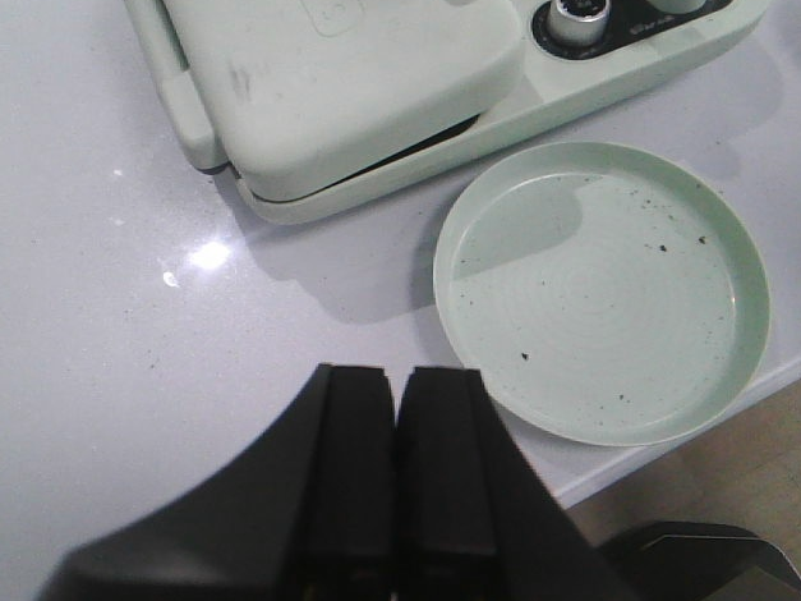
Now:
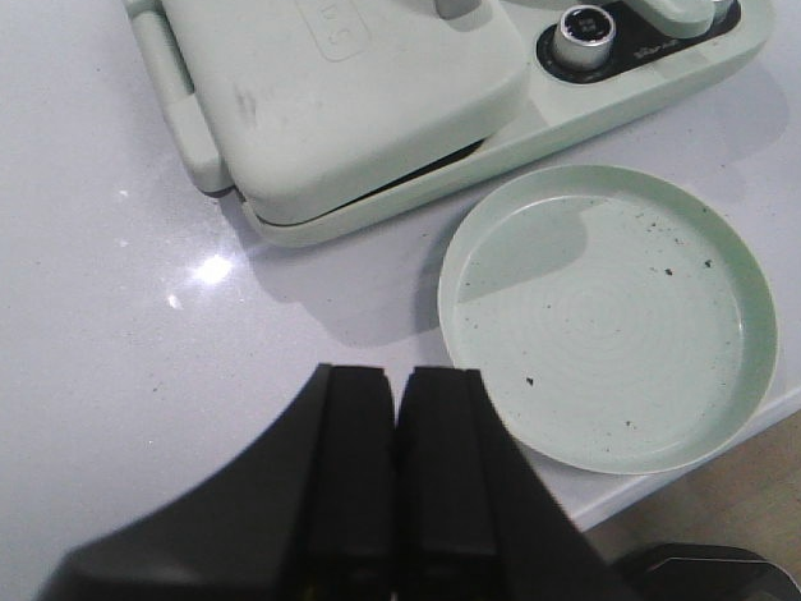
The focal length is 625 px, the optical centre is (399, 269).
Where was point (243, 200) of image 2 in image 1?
[238, 176]
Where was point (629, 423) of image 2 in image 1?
[622, 397]
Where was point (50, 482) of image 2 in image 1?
[50, 458]
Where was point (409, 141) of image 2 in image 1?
[404, 116]
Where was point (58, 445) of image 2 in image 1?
[57, 421]
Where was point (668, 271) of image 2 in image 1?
[663, 248]
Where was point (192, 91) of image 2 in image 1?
[186, 67]
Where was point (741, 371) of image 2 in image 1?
[733, 345]
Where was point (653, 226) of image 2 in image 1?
[648, 203]
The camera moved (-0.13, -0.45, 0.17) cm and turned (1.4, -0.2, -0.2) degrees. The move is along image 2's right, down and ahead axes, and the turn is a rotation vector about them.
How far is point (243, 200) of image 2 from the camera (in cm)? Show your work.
In image 1: (238, 176)
Lens distortion: small
Corrected for the turn = (238, 176) rotated by (-1.4, 0.2, 0.2) degrees = (241, 191)
Parallax in y = 191 - 200 = -9 px, too small to triangulate
Depth by eye ≈ 34.1 cm
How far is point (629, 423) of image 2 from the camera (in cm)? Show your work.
In image 1: (622, 397)
Lens distortion: small
Corrected for the turn = (622, 397) rotated by (-1.4, 0.2, 0.2) degrees = (625, 414)
Parallax in y = 414 - 423 = -9 px, too small to triangulate
Depth by eye ≈ 34.0 cm
